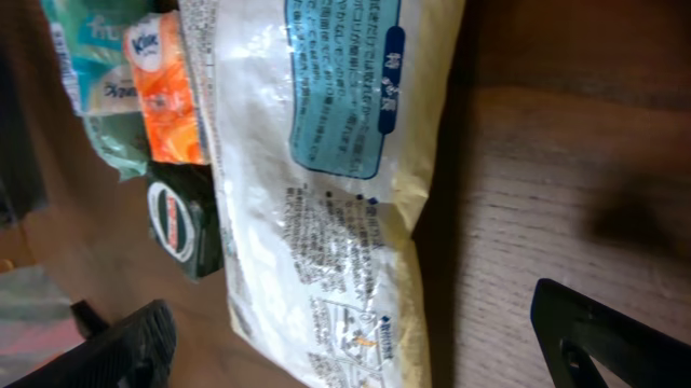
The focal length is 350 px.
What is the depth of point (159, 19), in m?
0.166
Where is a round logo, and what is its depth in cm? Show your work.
Position in the image: (171, 220)
Opposite edges: (158, 182), (185, 261)
Apparent size = √((185 - 158)² + (261 - 182)²) = 83 px
Physical size ≈ 5.4 cm
Distance = focal length · physical size / apparent size = 350 · 5.4 / 83 = 22.8 cm
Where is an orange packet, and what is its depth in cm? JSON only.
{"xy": [154, 53], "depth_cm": 17.1}
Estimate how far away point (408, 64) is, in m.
0.088
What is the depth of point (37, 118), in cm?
44.2
